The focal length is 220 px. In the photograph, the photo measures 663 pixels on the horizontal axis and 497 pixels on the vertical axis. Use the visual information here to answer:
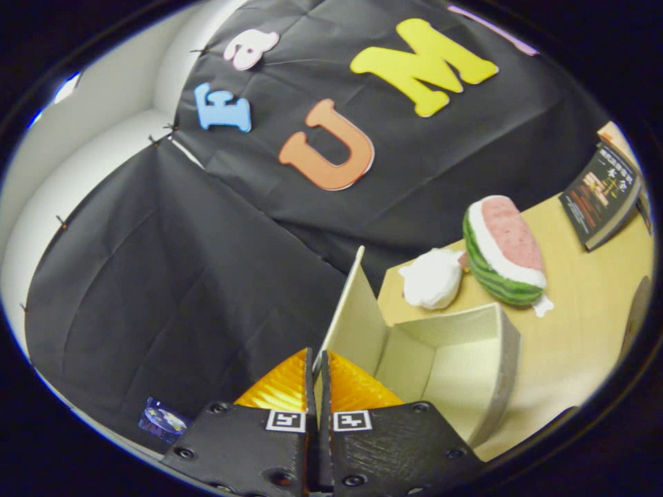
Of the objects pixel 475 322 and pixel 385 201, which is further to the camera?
pixel 385 201

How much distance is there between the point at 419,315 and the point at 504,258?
32.6 centimetres

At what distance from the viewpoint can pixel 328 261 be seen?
41.10 inches

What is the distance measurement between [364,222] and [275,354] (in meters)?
0.697

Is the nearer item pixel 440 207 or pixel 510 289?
pixel 510 289

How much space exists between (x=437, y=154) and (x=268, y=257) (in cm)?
77.1

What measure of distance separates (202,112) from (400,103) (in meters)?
0.881

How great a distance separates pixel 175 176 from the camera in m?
0.844

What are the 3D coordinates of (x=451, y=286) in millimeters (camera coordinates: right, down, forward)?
(267, 96, 438)

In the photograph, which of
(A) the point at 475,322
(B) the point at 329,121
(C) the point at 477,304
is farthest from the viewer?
(B) the point at 329,121

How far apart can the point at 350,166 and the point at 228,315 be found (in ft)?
2.528

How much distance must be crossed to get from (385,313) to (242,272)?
0.576 metres

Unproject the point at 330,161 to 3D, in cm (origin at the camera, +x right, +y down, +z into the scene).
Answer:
(-0.2, -34.6, 71.5)

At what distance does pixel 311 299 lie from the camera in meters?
0.919

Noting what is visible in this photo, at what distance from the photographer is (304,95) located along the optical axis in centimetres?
55.7

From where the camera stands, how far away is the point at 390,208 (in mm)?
751

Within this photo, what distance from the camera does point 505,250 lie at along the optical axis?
31.1 centimetres

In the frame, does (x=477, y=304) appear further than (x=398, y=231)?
No

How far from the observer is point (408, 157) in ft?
1.960

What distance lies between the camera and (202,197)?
0.874 meters

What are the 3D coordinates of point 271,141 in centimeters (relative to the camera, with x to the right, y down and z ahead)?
(-22.6, -47.3, 73.7)

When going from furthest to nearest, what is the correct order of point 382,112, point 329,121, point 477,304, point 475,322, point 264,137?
point 264,137, point 329,121, point 382,112, point 477,304, point 475,322

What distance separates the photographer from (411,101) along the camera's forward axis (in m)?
0.459
